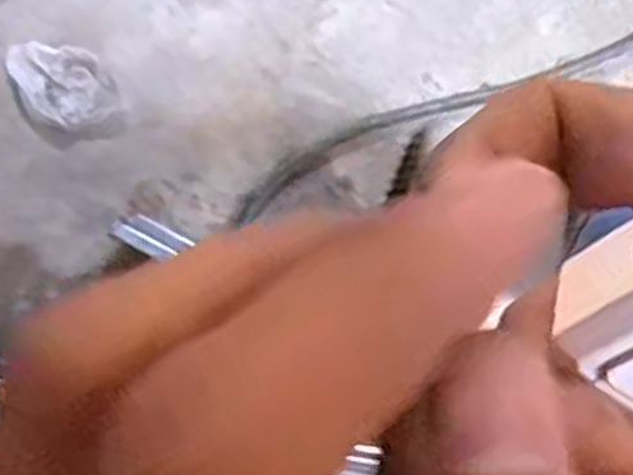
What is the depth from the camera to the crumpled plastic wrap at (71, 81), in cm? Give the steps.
Edge pixels: (15, 86), (117, 86)
Physical size parallel to the image plane ≈ 12.8 cm
Apparent size = 117 - 15 = 102 px
Focal length ≈ 900 px
Depth = focal length · physical size / apparent size = 900 · 12.8 / 102 = 112.9 cm
